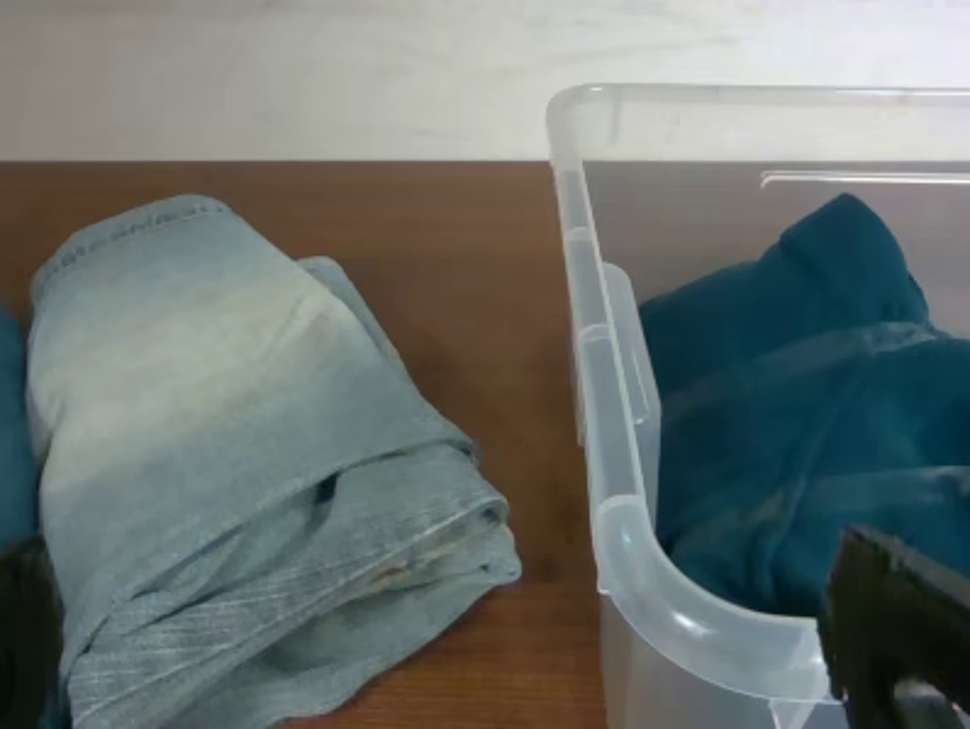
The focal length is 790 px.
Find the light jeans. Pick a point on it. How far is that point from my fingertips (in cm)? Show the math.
Where the fingertips would meet: pixel (441, 572), depth ≈ 9.5 cm
Light jeans: pixel (276, 510), depth ≈ 26.0 cm
Forward = object depth − fingertip depth = 26.0 − 9.5 = 16.5 cm
Right of the fingertips ≈ -5.6 cm
Down from the fingertips ≈ 3.8 cm
Total distance = √(forward² + right² + down²) = √(16.5² + (-5.6)² + 3.8²) = 17.8 cm
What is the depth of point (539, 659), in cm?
26.7
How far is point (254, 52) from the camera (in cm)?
58.5
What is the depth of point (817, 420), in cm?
25.8
